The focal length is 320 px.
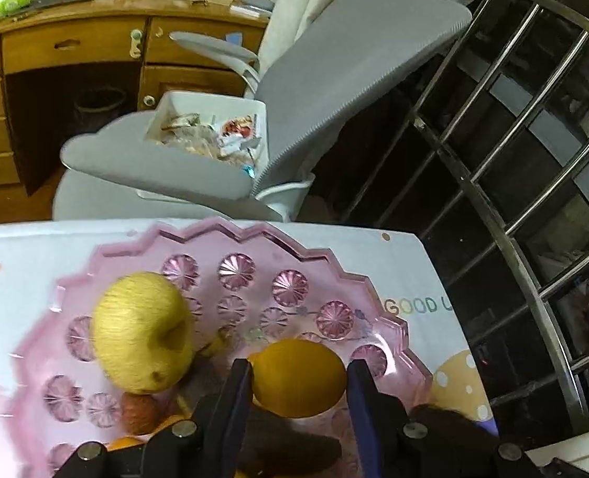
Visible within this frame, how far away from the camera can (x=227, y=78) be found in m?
0.89

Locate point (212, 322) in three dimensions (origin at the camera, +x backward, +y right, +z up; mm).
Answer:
(-234, -63, -62)

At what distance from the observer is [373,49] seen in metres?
0.37

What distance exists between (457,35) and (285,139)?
0.926 ft

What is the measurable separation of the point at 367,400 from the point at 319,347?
0.03 m

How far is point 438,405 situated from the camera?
26.9cm

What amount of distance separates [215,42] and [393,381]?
82.5 centimetres

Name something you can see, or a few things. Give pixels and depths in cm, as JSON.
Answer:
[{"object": "yellow apple", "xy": [143, 334], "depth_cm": 14.9}, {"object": "lemon", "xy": [300, 378], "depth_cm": 10.4}]

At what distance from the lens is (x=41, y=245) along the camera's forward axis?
0.24m

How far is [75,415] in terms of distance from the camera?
14.0cm

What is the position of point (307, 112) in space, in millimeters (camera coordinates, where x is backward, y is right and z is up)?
(-445, 18, 185)

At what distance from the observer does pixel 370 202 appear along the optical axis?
0.79 metres

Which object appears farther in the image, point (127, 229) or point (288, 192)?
point (288, 192)

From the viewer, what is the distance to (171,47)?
2.513 feet

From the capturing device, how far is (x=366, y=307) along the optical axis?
0.24 m

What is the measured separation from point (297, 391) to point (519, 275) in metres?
0.45

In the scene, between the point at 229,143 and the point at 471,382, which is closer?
the point at 471,382
